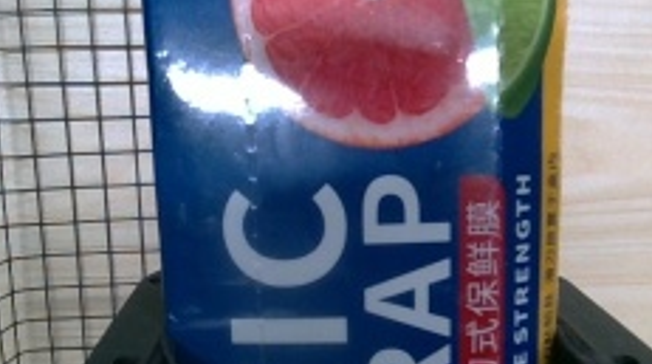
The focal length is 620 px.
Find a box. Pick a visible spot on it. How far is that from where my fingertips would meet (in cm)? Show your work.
Where the fingertips would meet: pixel (343, 311), depth: about 11.4 cm
Box: pixel (354, 286), depth: about 7.2 cm
Forward = object depth - fingertip depth = 7.2 - 11.4 = -4.2 cm
Right of the fingertips: about -0.2 cm
Down from the fingertips: about -0.6 cm
Total distance = sqrt(forward^2 + right^2 + down^2) = sqrt((-4.2)^2 + (-0.2)^2 + (-0.6)^2) = 4.2 cm
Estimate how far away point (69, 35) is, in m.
0.23
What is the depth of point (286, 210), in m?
0.07
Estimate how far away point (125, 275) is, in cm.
24.6
